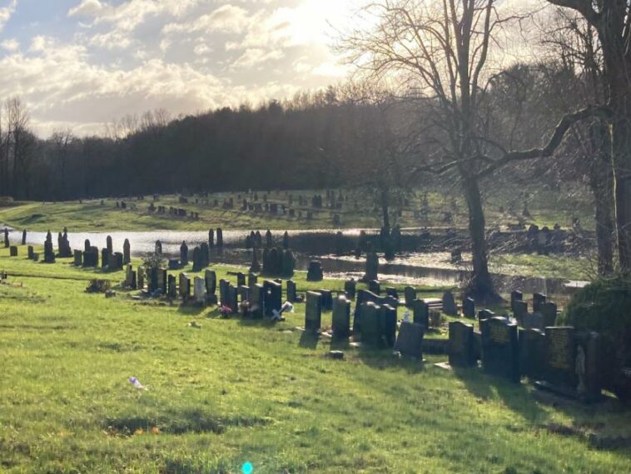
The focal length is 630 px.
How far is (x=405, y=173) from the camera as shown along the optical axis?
2306 cm

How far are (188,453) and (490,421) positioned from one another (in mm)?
3865

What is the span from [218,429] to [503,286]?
19.5m

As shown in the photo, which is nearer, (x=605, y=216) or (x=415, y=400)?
(x=415, y=400)

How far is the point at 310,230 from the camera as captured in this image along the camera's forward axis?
56688 millimetres

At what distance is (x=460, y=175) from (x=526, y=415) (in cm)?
1383

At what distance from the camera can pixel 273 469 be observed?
529 cm

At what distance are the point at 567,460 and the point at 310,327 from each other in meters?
8.09

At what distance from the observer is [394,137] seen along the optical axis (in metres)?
27.5

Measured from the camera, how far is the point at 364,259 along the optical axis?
1373 inches

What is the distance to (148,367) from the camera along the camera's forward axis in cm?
876

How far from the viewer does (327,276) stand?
27750 mm

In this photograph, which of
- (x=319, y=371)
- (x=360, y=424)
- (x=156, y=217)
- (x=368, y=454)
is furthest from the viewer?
(x=156, y=217)

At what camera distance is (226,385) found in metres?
8.20

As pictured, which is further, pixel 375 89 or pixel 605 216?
pixel 375 89

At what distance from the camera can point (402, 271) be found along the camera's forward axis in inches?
1177

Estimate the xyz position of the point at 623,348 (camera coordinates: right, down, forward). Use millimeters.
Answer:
(4243, 1535, 8633)

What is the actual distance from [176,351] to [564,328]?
19.7 ft

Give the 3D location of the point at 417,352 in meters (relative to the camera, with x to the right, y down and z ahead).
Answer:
(1.87, 2.12, 11.48)

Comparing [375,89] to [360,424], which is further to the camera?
[375,89]

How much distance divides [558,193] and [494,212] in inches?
1125

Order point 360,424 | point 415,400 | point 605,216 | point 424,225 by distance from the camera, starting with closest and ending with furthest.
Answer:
point 360,424
point 415,400
point 605,216
point 424,225

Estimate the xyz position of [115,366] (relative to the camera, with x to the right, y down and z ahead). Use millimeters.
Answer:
(-2739, 1765, 8586)
